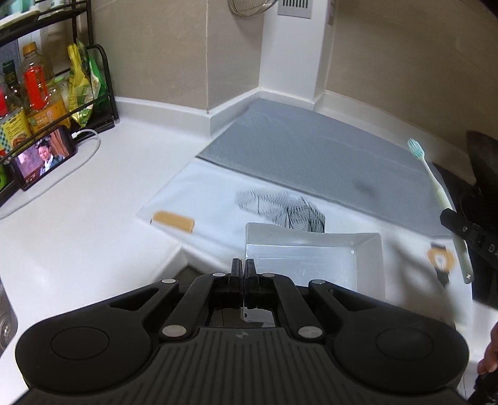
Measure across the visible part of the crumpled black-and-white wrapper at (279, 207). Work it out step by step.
Real span ≈ 13.0 cm
Edges: (236, 195), (324, 221)
Apparent span = √((324 - 236)² + (221 - 195)²) = 92 px
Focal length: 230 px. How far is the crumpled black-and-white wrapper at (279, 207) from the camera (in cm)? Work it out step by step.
Depth = focal length × real span / apparent span = 230 × 13.0 / 92 = 32.5 cm
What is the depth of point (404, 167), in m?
0.431
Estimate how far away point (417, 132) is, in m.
0.521
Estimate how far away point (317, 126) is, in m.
0.492
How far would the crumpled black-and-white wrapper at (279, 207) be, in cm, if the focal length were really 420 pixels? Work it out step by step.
Depth = focal length × real span / apparent span = 420 × 13.0 / 92 = 59.3 cm
